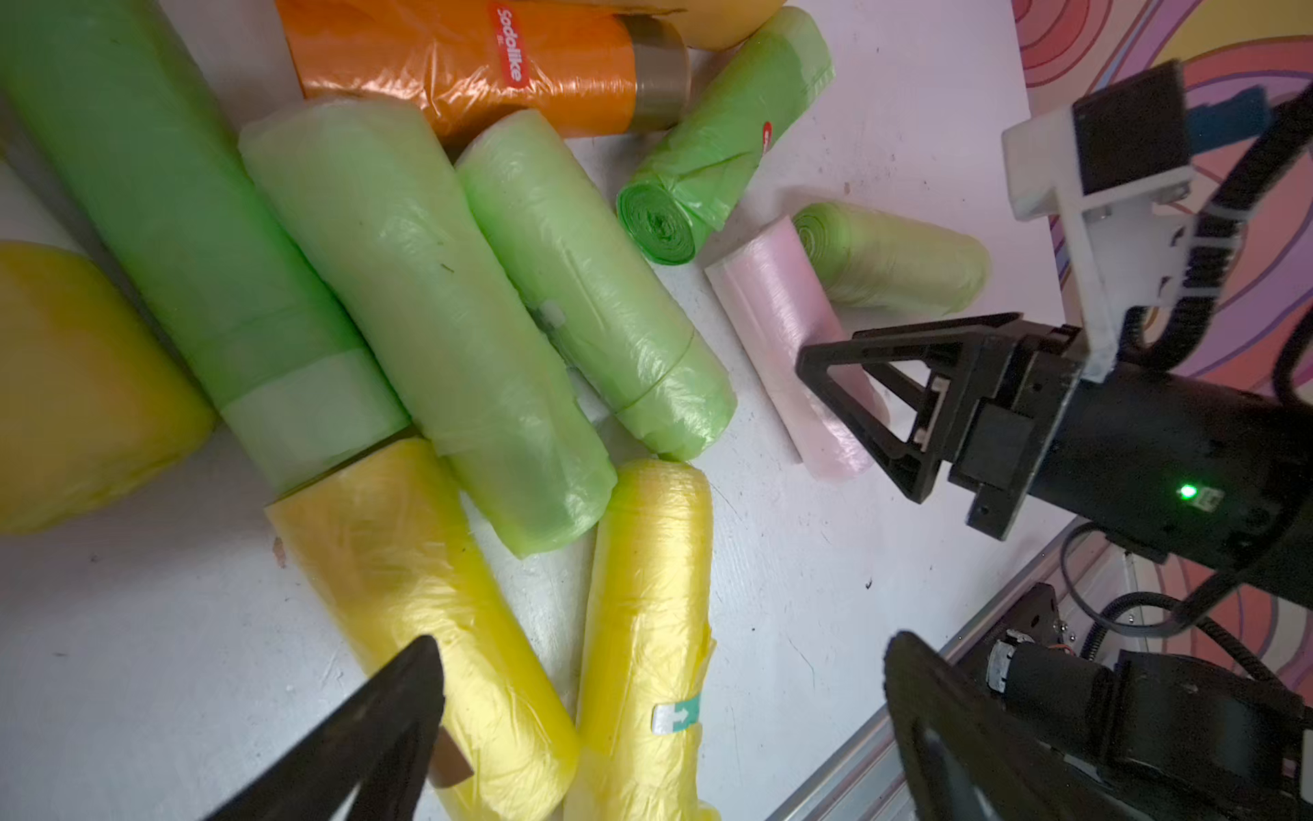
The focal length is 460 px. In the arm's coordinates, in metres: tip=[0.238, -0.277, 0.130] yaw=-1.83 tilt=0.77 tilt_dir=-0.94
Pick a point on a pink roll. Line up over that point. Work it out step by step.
Pink roll: pixel (774, 313)
Where the gripper would land: (516, 556)
Offset right in the picture ≈ 0.108 m
Offset up in the picture ≈ 0.103 m
Picture right, in the arm's axes = (cos(yaw), sin(yaw)) = (cos(-1.83), sin(-1.83)) = (-0.256, -0.967)
Picture up, in the arm's axes = (-sin(yaw), cos(yaw)) = (0.967, -0.256)
Move = offset right × picture right + offset up × picture up = 0.108 × (-0.256, -0.967) + 0.103 × (0.967, -0.256) = (0.072, -0.131) m
Goal = tip + move = (0.238, -0.277) + (0.072, -0.131) = (0.310, -0.408) m
Length of the move = √(0.072² + (-0.131)²) = 0.149 m
Lined up before the move (within 0.02 m)? 0.149 ≥ 0.02, so no
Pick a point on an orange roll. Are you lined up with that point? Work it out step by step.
Orange roll: pixel (483, 63)
Where the gripper would land: (516, 556)
Offset right in the picture ≈ -0.028 m
Offset up in the picture ≈ 0.166 m
Picture right, in the arm's axes = (cos(yaw), sin(yaw)) = (cos(-1.83), sin(-1.83)) = (-0.256, -0.967)
Picture up, in the arm's axes = (-sin(yaw), cos(yaw)) = (0.967, -0.256)
Move = offset right × picture right + offset up × picture up = -0.028 × (-0.256, -0.967) + 0.166 × (0.967, -0.256) = (0.168, -0.015) m
Goal = tip + move = (0.238, -0.277) + (0.168, -0.015) = (0.406, -0.292) m
Length of the move = √(0.168² + (-0.015)²) = 0.169 m
Lined up (within 0.02 m)? 0.169 ≥ 0.02, so no
